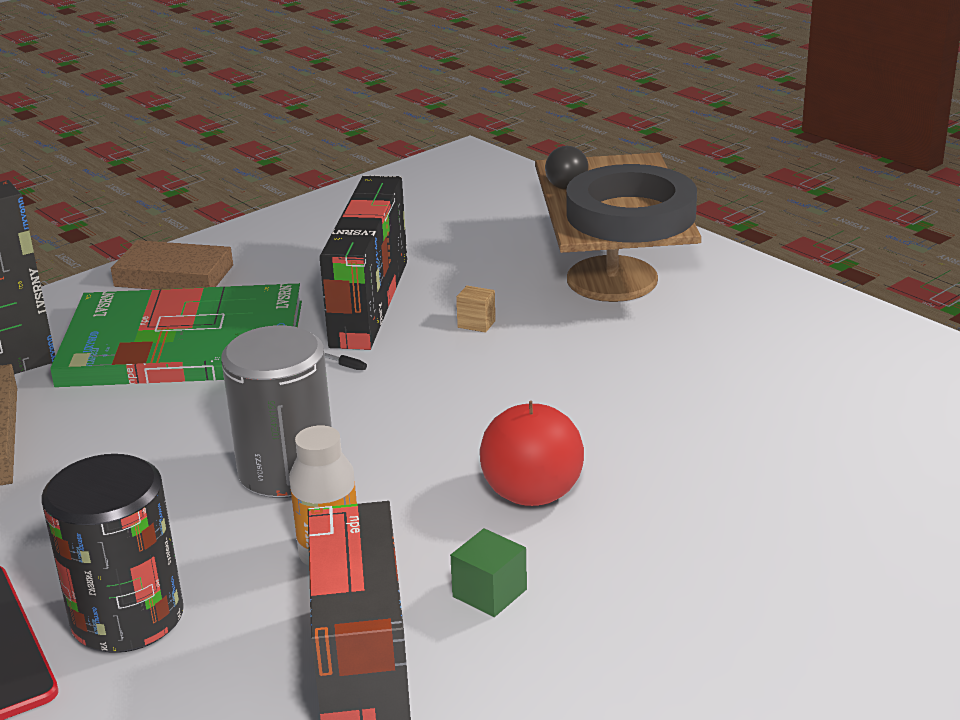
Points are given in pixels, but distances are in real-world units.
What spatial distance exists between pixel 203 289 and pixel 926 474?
65.5cm

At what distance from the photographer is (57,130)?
14.266 ft

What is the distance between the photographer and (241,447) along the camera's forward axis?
1066 mm

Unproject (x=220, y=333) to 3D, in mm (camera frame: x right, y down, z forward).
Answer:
(-225, -23, 1262)

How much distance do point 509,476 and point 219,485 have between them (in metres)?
0.229

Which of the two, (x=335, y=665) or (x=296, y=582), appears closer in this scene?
(x=335, y=665)

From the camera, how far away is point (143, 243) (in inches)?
55.86

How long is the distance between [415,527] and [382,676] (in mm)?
213

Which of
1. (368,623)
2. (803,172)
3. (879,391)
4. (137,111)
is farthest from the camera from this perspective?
(137,111)

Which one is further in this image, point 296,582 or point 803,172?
point 803,172

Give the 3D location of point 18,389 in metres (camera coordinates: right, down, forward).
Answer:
(-0.390, 0.025, 1.229)

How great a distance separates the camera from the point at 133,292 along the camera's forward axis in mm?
1335

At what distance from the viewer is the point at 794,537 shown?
1019mm

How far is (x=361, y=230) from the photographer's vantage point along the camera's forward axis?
1265 mm

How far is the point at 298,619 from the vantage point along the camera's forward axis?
961 millimetres

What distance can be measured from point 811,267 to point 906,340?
2.211m

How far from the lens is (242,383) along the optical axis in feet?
3.381
